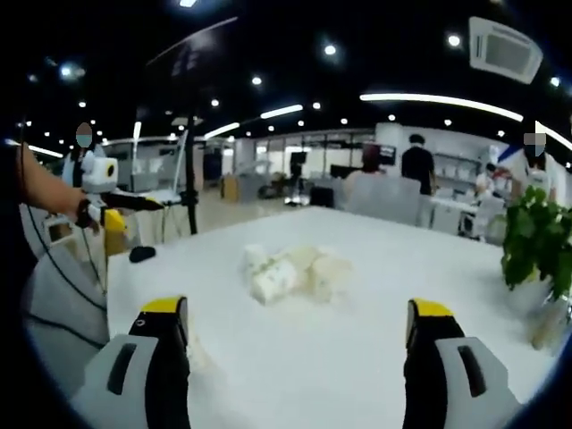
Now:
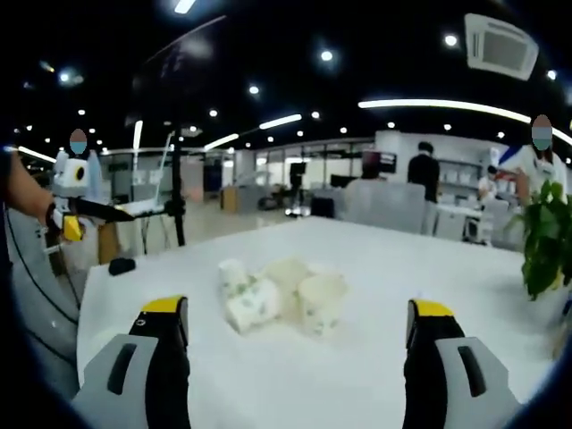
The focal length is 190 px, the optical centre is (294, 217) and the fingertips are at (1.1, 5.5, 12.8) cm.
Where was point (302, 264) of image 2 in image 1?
[313, 247]
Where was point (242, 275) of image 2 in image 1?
[264, 257]
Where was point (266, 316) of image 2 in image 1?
[286, 289]
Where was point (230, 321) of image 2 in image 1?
[255, 294]
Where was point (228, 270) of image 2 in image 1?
[253, 252]
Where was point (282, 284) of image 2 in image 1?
[297, 264]
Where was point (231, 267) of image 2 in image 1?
[255, 250]
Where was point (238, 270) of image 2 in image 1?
[261, 252]
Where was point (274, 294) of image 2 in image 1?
[292, 271]
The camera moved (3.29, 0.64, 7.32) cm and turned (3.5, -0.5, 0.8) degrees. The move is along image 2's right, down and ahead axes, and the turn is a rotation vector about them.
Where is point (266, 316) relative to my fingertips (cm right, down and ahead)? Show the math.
In image 1: (286, 289)
Lens distortion: too large to triangulate
Depth by eye ≈ 26.4 cm
Right of the camera ≈ -4.4 cm
Down from the camera ≈ 15.5 cm
Offset = (right, down, depth) - fingertips = (-4.4, 15.5, 26.4) - (1.1, 5.5, 12.8) = (-5.5, 10.0, 13.6) cm
Between the fingers? no
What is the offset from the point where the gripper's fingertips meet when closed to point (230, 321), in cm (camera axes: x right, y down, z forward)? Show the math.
In image 1: (255, 294)
Lens distortion: too large to triangulate
Depth by eye ≈ 26.1 cm
Right of the camera ≈ -10.5 cm
Down from the camera ≈ 16.8 cm
Offset = (right, down, depth) - fingertips = (-10.5, 16.8, 26.1) - (1.1, 5.5, 12.8) = (-11.6, 11.3, 13.3) cm
Between the fingers? no
